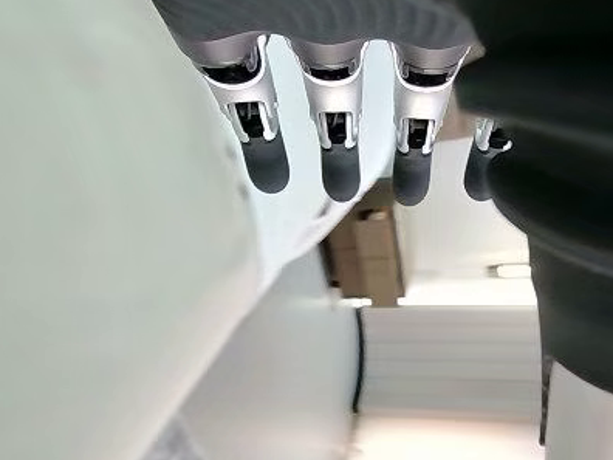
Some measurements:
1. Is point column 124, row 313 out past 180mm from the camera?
yes
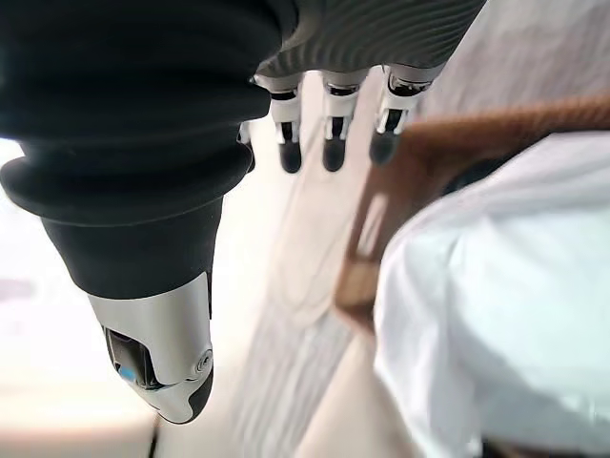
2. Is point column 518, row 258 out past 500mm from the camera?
no
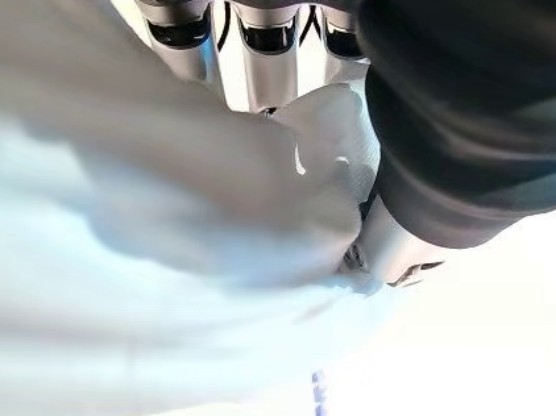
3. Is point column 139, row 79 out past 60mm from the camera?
yes
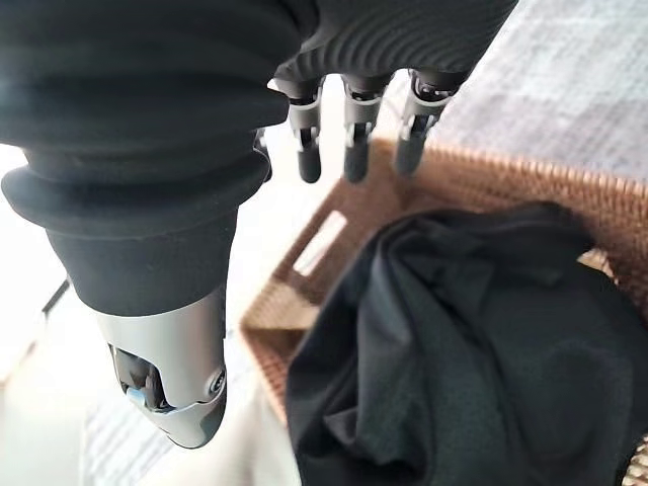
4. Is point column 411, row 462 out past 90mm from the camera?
yes
